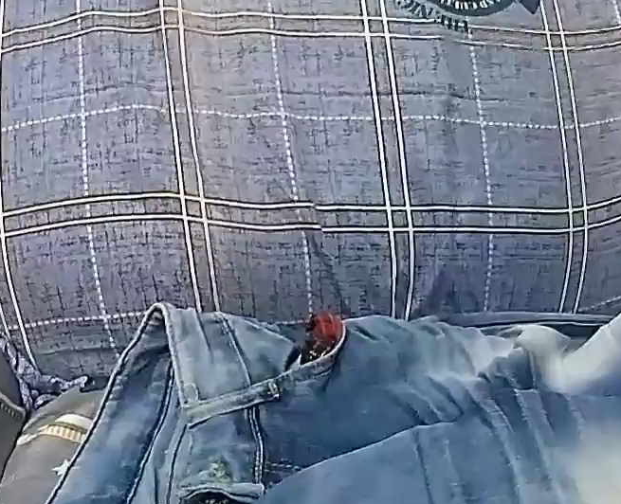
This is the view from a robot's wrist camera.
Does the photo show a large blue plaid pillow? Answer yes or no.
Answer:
yes
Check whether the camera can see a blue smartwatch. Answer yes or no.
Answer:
no
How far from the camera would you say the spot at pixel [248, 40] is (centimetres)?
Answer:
about 42.3 cm
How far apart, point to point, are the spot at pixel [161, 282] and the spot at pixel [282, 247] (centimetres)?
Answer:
about 8.9 cm
